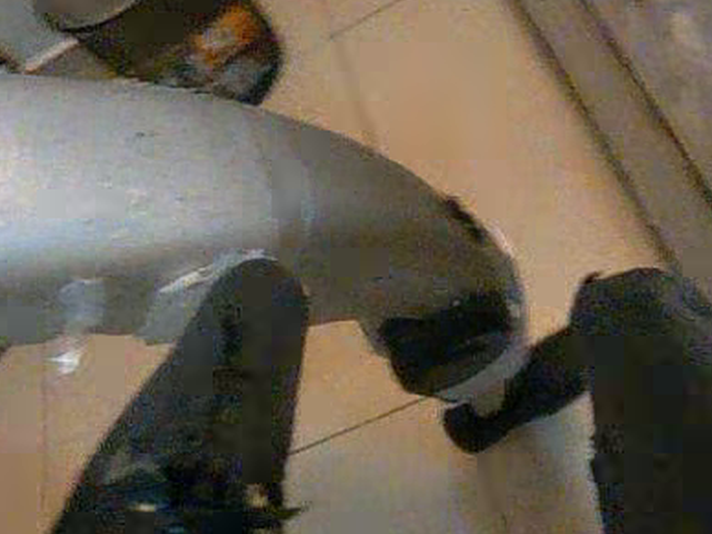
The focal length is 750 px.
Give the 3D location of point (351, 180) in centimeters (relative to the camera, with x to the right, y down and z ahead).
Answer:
(-0.2, -3.6, 30.8)

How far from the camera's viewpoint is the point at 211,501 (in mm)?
65

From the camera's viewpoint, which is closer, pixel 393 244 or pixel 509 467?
pixel 393 244

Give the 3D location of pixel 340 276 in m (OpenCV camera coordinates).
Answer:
(-0.006, 0.004, 0.315)

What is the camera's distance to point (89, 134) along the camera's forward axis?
0.235 m

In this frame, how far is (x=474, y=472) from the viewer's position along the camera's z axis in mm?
749

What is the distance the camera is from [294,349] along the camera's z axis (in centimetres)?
9.4

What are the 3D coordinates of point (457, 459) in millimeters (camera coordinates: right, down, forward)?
(105, 197, 759)

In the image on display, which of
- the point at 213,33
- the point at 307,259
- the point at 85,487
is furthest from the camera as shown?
the point at 213,33

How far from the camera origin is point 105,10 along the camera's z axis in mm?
1016

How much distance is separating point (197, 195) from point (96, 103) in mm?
44

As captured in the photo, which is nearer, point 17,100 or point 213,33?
point 17,100

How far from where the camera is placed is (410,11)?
0.990m

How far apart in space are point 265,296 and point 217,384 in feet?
0.074

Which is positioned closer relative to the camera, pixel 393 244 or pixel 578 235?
pixel 393 244

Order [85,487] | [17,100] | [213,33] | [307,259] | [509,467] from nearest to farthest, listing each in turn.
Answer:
[85,487], [17,100], [307,259], [509,467], [213,33]

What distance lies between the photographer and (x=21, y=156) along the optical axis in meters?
0.220

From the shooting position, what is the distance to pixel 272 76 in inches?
40.66

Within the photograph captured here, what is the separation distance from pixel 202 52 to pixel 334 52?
0.182m

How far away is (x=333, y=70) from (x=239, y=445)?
987 mm

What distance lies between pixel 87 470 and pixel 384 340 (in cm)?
35.3

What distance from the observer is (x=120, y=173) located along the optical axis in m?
0.235
